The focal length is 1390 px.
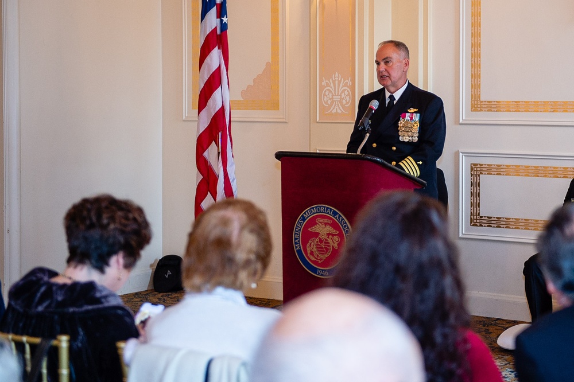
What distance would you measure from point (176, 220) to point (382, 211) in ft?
31.1

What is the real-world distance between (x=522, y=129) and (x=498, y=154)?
0.23 m

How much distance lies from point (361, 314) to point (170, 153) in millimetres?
10646

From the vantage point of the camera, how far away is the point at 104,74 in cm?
1095

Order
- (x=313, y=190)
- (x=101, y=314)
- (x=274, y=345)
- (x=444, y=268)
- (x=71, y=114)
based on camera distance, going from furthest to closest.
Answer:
(x=71, y=114) > (x=313, y=190) > (x=101, y=314) > (x=444, y=268) > (x=274, y=345)

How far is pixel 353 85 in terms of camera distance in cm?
999

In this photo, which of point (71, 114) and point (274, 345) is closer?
point (274, 345)

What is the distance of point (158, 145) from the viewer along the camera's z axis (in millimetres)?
11883

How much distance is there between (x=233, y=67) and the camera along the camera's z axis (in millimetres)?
11156

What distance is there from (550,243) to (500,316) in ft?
20.7

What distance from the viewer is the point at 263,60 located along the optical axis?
10883mm

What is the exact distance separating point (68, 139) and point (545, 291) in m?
4.19

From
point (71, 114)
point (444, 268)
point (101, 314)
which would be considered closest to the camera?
point (444, 268)

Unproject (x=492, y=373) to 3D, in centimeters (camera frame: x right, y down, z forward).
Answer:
(41, 37, 278)

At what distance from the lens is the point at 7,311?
3617 millimetres

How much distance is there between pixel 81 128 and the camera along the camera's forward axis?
10.7m

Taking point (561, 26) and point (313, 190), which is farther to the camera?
point (561, 26)

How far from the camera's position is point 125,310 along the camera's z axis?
11.8ft

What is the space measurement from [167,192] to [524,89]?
3.91 meters

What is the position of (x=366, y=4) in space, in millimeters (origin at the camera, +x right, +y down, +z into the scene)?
(556, -1308, 9742)

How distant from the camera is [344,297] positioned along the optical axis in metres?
1.29

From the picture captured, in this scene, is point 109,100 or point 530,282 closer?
point 530,282

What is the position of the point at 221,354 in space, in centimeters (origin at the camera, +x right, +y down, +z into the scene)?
(-14, 34, 288)
